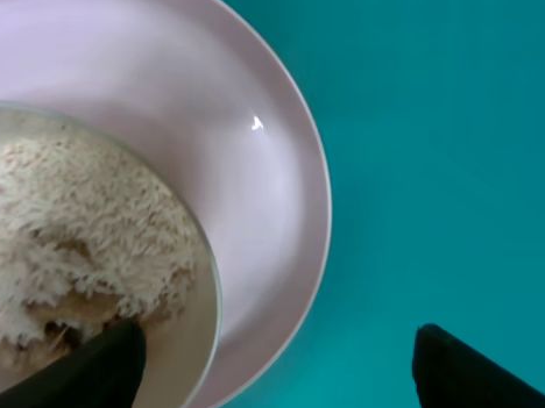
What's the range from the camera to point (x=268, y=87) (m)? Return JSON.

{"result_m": 0.140}

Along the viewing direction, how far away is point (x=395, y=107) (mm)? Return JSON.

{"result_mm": 165}

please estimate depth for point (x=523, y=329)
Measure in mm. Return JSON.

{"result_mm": 198}

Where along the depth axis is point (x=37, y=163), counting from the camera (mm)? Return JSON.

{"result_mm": 134}

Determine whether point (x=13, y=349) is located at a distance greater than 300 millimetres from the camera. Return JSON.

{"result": false}

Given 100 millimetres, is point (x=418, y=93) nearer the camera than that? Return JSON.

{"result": false}

